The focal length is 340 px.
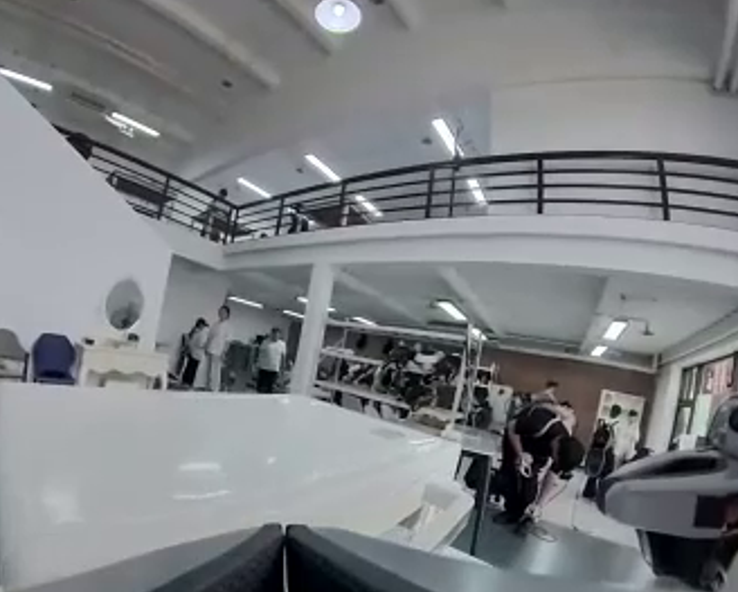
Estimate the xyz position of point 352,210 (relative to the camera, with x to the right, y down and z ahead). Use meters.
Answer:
(-0.216, -1.211, 4.880)

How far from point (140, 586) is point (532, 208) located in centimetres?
416.1

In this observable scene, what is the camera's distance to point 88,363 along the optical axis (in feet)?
7.907

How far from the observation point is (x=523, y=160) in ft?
12.106

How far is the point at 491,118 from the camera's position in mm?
3959

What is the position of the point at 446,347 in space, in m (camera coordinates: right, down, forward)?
(0.877, 0.561, 3.854)

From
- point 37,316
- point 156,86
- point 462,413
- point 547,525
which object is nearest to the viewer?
point 37,316

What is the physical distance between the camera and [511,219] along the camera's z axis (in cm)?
347.7

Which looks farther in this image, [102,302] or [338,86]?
[338,86]

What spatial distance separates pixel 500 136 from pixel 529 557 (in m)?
4.062

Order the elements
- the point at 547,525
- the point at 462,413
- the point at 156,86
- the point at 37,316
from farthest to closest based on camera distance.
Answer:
the point at 156,86 > the point at 462,413 > the point at 547,525 > the point at 37,316

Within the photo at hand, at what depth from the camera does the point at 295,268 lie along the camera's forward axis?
16.488 feet

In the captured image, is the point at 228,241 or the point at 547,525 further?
the point at 228,241

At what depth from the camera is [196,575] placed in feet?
0.188

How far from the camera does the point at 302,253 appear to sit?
187.60 inches

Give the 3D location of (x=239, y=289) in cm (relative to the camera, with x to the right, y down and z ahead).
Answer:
(-233.4, -17.5, 592.0)

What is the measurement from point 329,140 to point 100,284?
3.700 metres

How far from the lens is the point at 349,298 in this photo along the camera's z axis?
5.540m

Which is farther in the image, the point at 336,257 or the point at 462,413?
the point at 336,257

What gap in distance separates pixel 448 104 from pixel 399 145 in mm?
859

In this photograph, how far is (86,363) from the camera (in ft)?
7.844

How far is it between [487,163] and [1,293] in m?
5.121

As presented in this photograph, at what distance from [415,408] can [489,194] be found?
251.8cm
